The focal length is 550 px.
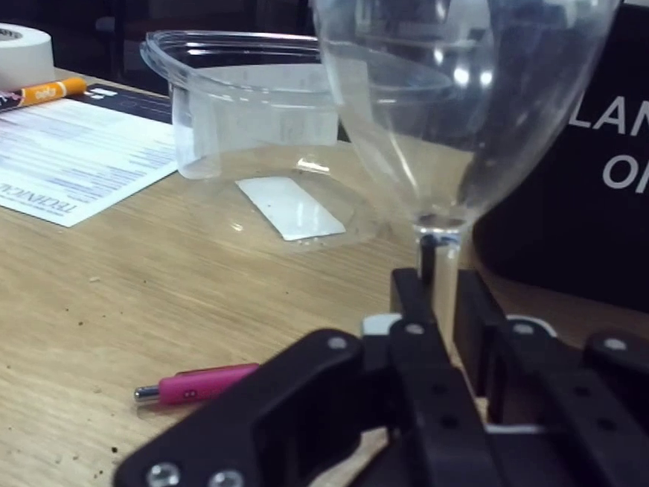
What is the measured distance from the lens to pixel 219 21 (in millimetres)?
1595

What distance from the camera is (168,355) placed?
0.860ft

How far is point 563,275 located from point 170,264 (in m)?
0.24

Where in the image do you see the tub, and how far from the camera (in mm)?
[260,115], 301 mm

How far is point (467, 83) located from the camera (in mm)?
120

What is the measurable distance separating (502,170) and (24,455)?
0.20 metres

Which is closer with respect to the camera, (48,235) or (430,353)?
(430,353)

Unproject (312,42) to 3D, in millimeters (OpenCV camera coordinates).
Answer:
(-10, -172, 467)

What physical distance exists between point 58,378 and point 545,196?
26.6 cm

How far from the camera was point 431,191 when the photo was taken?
5.29 inches

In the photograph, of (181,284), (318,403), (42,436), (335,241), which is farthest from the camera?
(335,241)

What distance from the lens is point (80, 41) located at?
261.6cm

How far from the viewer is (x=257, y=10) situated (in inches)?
61.64

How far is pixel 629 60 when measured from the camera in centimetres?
26.1

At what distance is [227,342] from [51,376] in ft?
0.26

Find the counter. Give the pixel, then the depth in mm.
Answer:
(15,304), 282 mm

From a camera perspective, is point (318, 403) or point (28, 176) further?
point (28, 176)

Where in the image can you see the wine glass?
(440, 111)

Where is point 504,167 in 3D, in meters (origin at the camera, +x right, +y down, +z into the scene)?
(0.044, -0.018, 0.132)

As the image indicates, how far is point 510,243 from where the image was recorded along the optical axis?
1.103 feet
